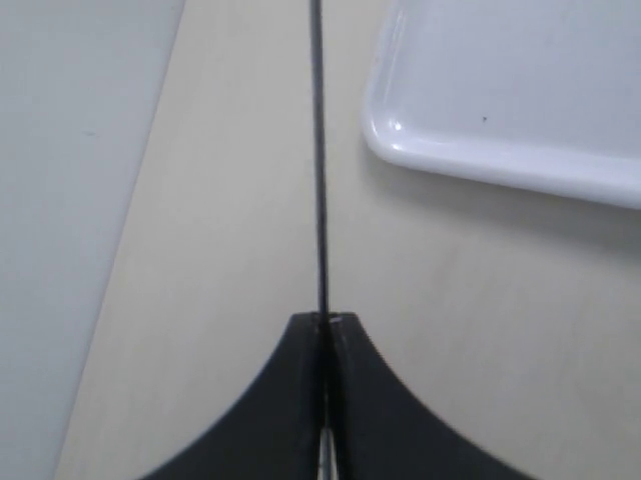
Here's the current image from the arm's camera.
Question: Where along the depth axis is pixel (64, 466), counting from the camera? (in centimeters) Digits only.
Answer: 39.8

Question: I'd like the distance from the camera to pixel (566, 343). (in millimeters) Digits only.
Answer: 178

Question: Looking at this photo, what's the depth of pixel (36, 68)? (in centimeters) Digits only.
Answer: 32.9

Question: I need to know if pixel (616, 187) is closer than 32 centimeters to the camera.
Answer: Yes.

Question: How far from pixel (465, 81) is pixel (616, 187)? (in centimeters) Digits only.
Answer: 7.9

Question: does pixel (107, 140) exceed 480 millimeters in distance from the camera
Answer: No.

